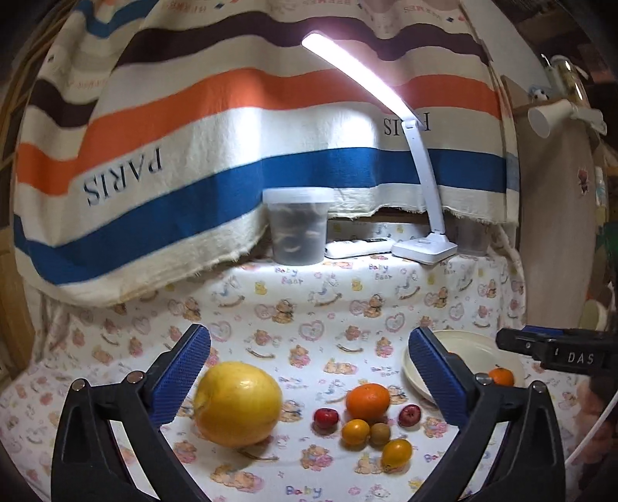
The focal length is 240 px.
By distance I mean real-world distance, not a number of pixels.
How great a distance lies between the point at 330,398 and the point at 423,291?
219mm

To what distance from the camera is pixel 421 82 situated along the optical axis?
293 millimetres

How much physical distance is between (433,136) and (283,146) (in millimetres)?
253

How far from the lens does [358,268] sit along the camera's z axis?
0.327 m

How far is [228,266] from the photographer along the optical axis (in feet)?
1.017

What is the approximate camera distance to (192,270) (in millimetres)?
266

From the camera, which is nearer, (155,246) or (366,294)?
(155,246)

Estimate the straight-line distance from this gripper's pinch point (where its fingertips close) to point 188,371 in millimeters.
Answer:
70

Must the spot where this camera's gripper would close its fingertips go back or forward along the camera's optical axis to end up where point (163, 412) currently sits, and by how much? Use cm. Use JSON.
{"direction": "back", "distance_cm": 7.1}

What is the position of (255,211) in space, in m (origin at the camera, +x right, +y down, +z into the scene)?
(-0.071, -0.064, 0.317)

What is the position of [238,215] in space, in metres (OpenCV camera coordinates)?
(-0.086, -0.053, 0.286)

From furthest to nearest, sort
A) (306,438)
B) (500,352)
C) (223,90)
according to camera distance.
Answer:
(500,352) → (223,90) → (306,438)

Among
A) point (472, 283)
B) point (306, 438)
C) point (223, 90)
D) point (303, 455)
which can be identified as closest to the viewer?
point (303, 455)

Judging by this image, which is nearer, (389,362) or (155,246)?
(155,246)

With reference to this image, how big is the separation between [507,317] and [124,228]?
69.9 cm

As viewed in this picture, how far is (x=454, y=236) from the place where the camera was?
411 mm

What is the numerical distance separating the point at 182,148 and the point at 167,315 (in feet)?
0.757

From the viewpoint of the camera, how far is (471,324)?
0.348 meters

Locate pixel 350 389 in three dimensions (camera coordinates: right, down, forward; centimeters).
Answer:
(5.5, 16.9, 26.8)

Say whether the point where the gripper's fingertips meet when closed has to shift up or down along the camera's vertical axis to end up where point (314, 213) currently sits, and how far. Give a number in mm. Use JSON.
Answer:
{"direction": "up", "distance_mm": 94}

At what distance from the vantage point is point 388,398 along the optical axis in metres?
0.208

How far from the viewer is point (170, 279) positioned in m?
0.256

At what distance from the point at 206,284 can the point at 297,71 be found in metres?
0.363

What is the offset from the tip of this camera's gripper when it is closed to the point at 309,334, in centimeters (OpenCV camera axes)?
(0.3, 7.6, 19.8)

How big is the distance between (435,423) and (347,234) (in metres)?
0.345

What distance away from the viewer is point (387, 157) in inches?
15.92

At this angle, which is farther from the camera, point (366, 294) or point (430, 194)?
point (430, 194)
